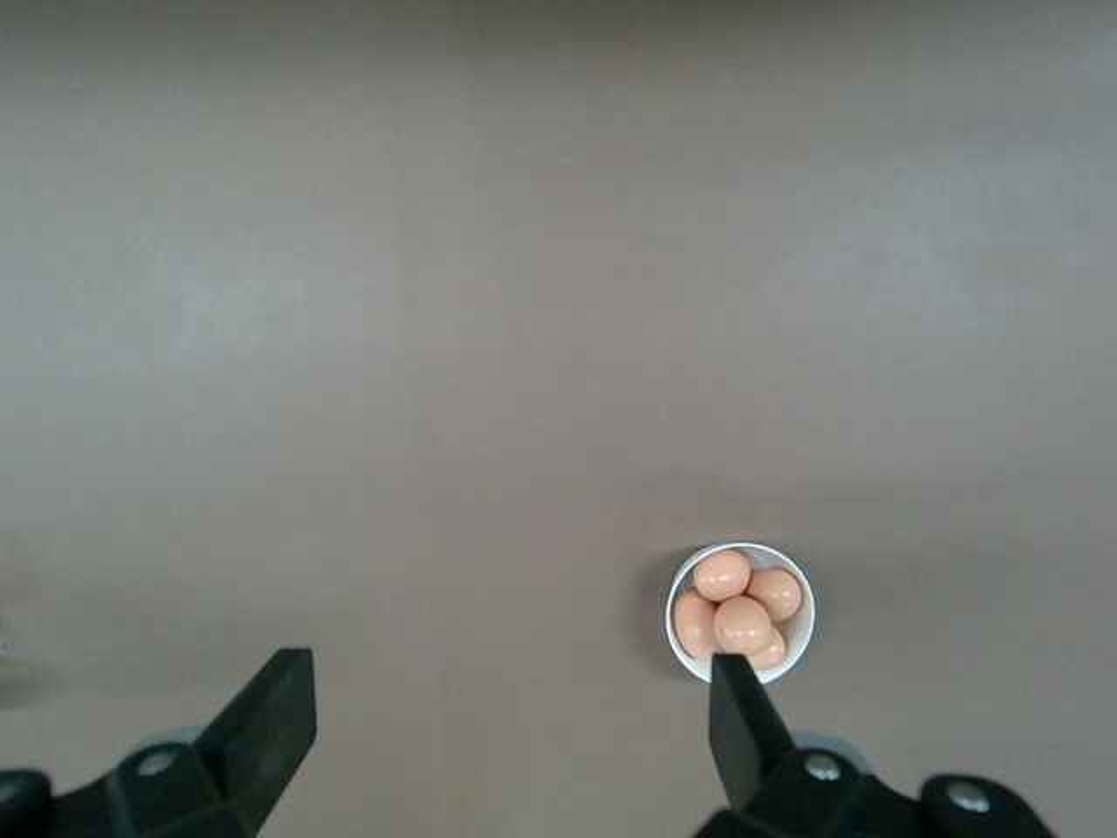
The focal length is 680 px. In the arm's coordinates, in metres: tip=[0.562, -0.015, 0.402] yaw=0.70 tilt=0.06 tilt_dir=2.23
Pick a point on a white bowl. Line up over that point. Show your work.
White bowl: at (796, 629)
Going straight down, the gripper lands at: (544, 467)
Gap right in the image: about 0.198 m
Gap up in the image: about -0.129 m
Image right, in the arm's axes = (cos(yaw), sin(yaw)) = (cos(0.70), sin(0.70)) = (0.765, 0.644)
Image up, in the arm's axes = (-sin(yaw), cos(yaw)) = (-0.644, 0.765)
Move = gap right * image right + gap up * image up = 0.198 * (0.765, 0.644) + (-0.129) * (-0.644, 0.765) = (0.235, 0.029) m
New position = tip + move = (0.562, -0.015) + (0.235, 0.029) = (0.797, 0.014) m
Distance to move = sqrt(0.235^2 + 0.029^2) = 0.237 m
Lined up before the move (within 0.02 m)? 0.237 >= 0.02, so no
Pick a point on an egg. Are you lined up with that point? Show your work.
Egg: at (723, 575)
Going straight down, the gripper lands at: (544, 467)
Gap right in the image: about 0.136 m
Gap up in the image: about -0.081 m
Image right, in the arm's axes = (cos(yaw), sin(yaw)) = (cos(0.70), sin(0.70)) = (0.765, 0.644)
Image up, in the arm's axes = (-sin(yaw), cos(yaw)) = (-0.644, 0.765)
Move = gap right * image right + gap up * image up = 0.136 * (0.765, 0.644) + (-0.081) * (-0.644, 0.765) = (0.156, 0.026) m
New position = tip + move = (0.562, -0.015) + (0.156, 0.026) = (0.718, 0.011) m
Distance to move = sqrt(0.156^2 + 0.026^2) = 0.158 m
Lined up (within 0.02 m)? 0.158 >= 0.02, so no
